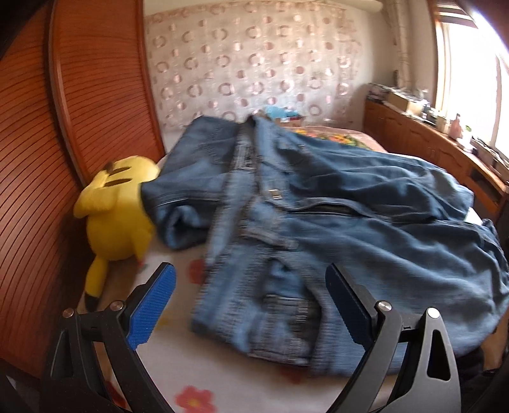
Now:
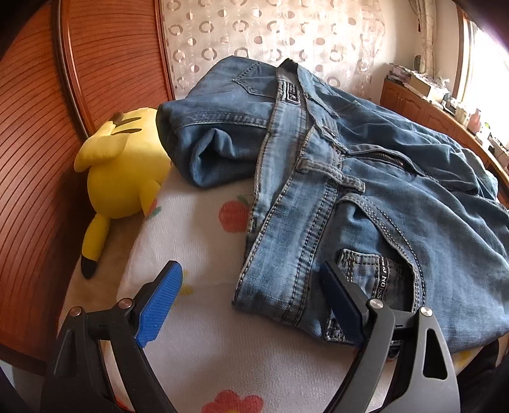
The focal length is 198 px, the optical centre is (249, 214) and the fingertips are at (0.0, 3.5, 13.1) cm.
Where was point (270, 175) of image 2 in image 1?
[218, 242]
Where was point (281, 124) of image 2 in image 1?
[231, 195]
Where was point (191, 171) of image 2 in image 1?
[166, 238]
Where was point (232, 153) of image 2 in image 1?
[195, 224]
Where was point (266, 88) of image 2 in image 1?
[227, 153]
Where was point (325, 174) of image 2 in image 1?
[258, 239]
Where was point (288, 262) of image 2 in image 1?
[223, 303]
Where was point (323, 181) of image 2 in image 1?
[257, 243]
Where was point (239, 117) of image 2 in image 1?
[199, 194]
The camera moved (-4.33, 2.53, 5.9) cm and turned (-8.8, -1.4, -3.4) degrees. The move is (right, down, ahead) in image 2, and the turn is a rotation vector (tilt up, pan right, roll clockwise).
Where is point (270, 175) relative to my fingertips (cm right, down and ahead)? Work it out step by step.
Same point in image 1: (218, 242)
Lens distortion: small
Corrected for the turn = (218, 242) rotated by (8.8, 1.4, 3.4) degrees = (223, 210)
Parallax in x = 223 - 270 = -47 px
Pixels from centre = 223 - 249 = -26 px
Depth = (focal length · move right - pixels from centre · move ahead) / parallax = (198 · (-4.33) - (-26) · 5.9) / (-47) = (-857.34 - (-153.4)) / (-47) = -703.94 / (-47) = 15.0 cm
Right of the camera = (x - centre x) · depth / focal length = (270 - 249) · 15.0 / 198 = 1.6 cm
Down from the camera = (y - centre y) · depth / focal length = (175 - 214) · 15.0 / 198 = -3.0 cm
Offset = (right, down, depth) - fingertips = (1.6, -3.0, 15.0) - (0.0, 3.5, 13.1) = (1.6, -6.5, 1.9) cm
Between the fingers? no
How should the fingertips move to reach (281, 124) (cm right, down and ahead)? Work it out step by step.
Same point in image 1: (231, 195)
Lens distortion: too large to triangulate
Estimated depth ≈ 17.0 cm
Right of the camera ≈ 2.9 cm
Down from the camera ≈ -8.4 cm
Offset = (right, down, depth) - fingertips = (2.9, -8.4, 17.0) - (0.0, 3.5, 13.1) = (2.9, -11.9, 3.9) cm
Between the fingers? no
